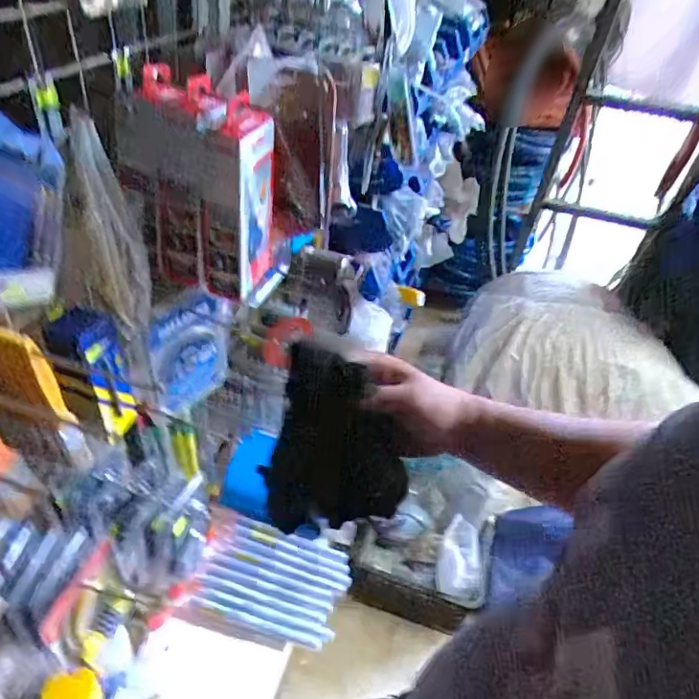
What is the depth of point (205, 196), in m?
0.556
